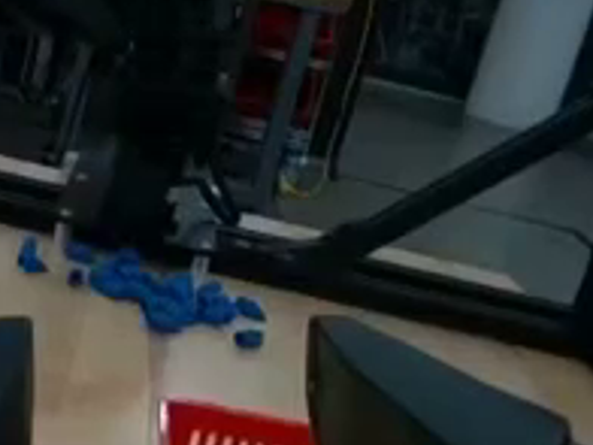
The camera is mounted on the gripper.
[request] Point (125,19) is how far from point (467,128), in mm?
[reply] 4563 mm
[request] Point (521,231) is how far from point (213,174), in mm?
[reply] 3322 mm
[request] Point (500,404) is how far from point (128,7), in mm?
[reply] 501 mm
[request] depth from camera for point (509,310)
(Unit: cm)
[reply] 82.4 cm
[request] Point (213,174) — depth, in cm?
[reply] 76.5 cm
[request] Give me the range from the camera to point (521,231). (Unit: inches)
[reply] 156.0 in
